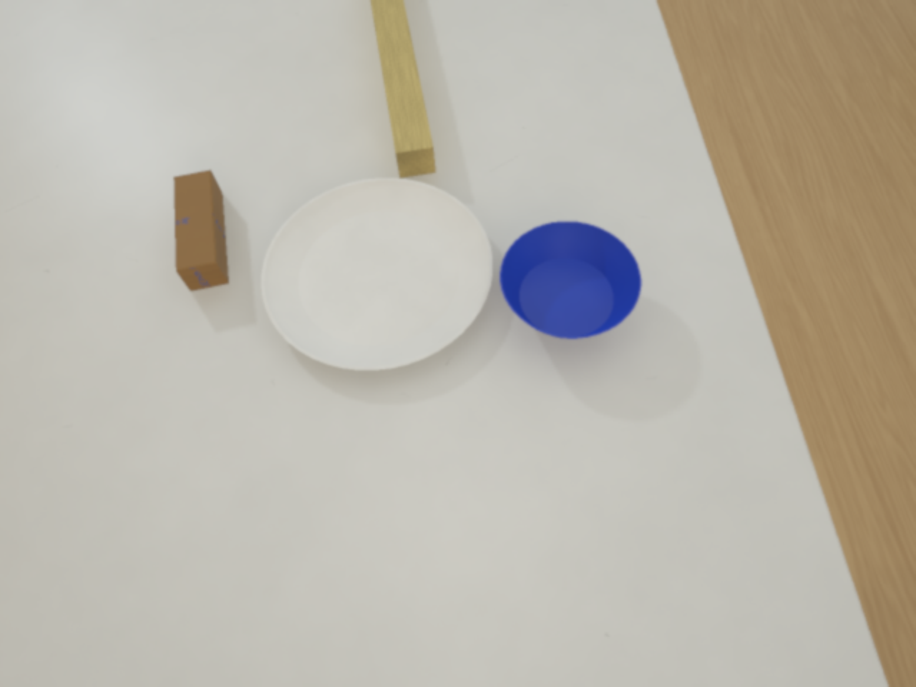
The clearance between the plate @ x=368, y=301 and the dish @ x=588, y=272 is 0.5 inches.
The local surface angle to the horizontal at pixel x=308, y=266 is 1°.
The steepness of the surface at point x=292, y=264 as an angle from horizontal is 21°.
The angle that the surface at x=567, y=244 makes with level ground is 61°.
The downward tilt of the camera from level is 61°.
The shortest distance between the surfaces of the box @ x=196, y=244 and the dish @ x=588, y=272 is 6.8 inches.
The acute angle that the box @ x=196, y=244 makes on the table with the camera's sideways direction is 77°.
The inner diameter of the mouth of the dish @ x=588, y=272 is 3.1 inches.
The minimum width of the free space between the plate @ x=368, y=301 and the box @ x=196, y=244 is 1.0 inches.
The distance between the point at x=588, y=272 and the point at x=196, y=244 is 9.6 inches.
